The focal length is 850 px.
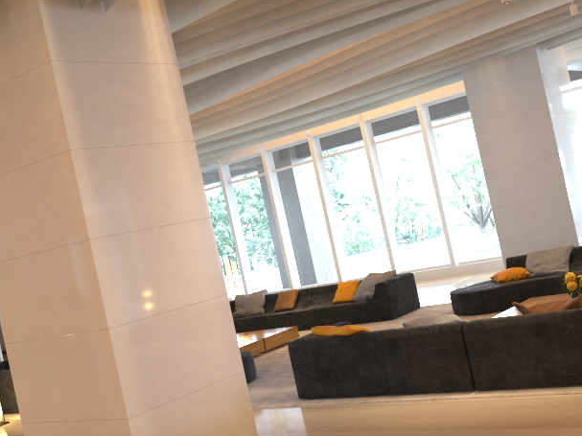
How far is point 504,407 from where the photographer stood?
644cm

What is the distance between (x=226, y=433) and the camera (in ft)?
21.2

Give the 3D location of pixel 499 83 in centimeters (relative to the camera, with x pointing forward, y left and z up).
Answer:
(1351, -326, 211)

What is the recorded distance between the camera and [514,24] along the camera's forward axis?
11860mm

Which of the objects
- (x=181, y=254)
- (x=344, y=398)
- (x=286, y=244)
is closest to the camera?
(x=181, y=254)

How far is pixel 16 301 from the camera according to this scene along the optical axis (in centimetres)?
633

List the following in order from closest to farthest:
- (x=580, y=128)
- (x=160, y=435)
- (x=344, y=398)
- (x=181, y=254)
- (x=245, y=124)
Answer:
(x=160, y=435)
(x=181, y=254)
(x=344, y=398)
(x=580, y=128)
(x=245, y=124)

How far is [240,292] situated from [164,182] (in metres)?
9.64

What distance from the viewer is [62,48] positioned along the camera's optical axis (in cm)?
586

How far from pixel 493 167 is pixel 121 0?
8666 mm

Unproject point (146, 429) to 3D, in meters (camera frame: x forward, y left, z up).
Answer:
(5.84, 1.00, -1.47)

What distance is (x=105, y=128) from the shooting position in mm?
6039

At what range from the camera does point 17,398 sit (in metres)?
6.47

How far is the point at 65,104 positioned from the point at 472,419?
3.70 meters

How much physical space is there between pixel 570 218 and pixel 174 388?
343 inches

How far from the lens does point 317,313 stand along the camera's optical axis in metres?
13.2

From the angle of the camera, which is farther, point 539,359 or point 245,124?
point 245,124

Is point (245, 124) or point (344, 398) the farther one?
point (245, 124)

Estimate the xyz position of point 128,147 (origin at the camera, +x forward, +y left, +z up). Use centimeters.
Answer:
(618, 119, 52)

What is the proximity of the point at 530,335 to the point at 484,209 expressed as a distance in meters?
10.3

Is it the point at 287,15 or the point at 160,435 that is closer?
the point at 160,435

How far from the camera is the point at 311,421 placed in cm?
730

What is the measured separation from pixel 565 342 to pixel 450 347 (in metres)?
0.97
